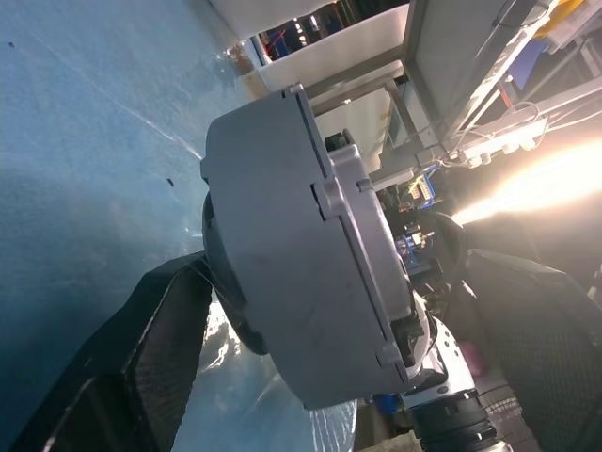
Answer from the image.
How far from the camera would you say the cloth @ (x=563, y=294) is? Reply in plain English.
I can't find the cloth in this picture.
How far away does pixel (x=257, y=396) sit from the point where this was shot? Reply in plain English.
Pixel (x=257, y=396) sits about 228 mm away.
